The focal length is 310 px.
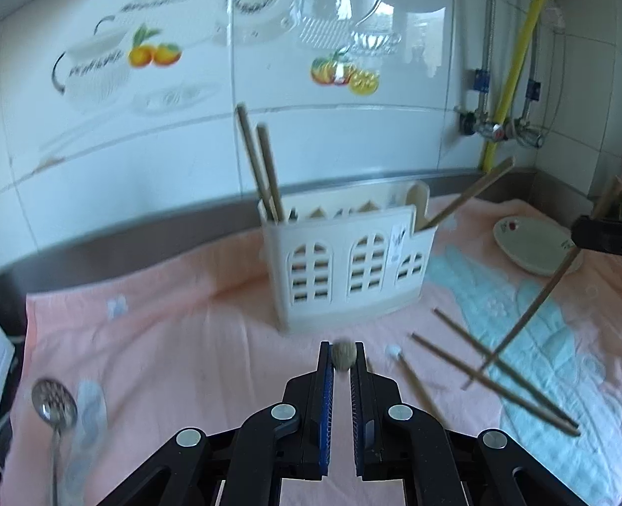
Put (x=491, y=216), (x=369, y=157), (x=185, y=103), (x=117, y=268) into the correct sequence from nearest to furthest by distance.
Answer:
(x=185, y=103)
(x=117, y=268)
(x=369, y=157)
(x=491, y=216)

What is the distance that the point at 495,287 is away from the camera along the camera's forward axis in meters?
0.394

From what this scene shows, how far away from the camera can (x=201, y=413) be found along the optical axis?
0.254m

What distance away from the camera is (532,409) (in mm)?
224

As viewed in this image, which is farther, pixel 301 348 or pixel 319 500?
pixel 301 348

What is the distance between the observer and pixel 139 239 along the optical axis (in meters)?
0.355

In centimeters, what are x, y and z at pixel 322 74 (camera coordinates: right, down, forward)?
(1.0, -23.1, 35.0)

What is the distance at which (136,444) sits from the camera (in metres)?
0.216

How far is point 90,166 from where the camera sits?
302mm

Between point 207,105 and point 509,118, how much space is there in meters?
0.519

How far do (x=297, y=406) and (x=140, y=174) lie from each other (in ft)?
1.190

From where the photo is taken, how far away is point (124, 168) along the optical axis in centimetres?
32.4

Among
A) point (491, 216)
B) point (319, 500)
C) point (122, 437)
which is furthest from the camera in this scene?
point (491, 216)

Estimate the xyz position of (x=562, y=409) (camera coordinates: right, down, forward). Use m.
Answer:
(0.269, 0.167, 0.214)

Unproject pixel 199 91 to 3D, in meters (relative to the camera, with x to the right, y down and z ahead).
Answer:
(-0.137, -0.192, 0.312)

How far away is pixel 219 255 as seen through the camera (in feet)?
1.260

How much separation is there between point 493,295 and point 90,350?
1.830 ft

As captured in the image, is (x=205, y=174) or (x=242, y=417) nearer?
(x=242, y=417)

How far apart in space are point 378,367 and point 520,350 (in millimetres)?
181

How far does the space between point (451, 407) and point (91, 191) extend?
48.7 centimetres

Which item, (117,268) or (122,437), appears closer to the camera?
(122,437)

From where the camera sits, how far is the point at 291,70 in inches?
13.20

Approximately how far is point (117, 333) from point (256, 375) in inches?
7.86
